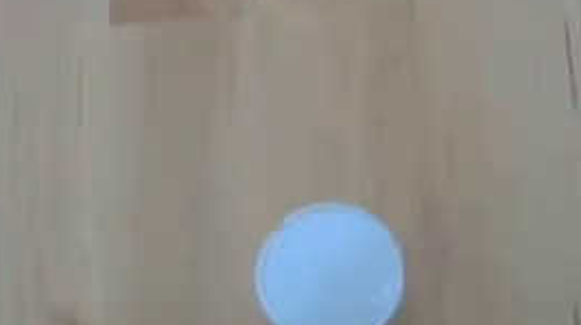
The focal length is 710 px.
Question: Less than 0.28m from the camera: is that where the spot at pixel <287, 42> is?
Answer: yes

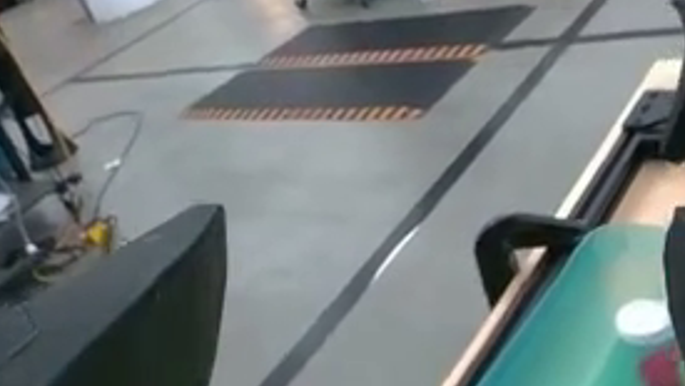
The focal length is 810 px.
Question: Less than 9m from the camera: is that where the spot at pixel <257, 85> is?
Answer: yes

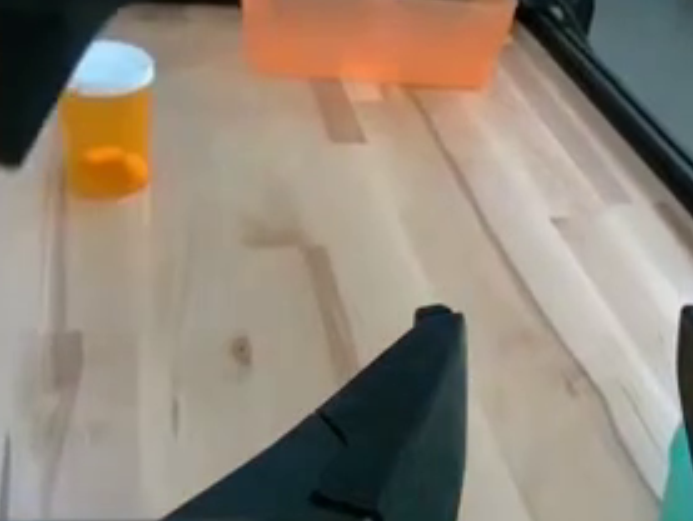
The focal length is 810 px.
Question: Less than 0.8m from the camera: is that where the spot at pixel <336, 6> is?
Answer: yes

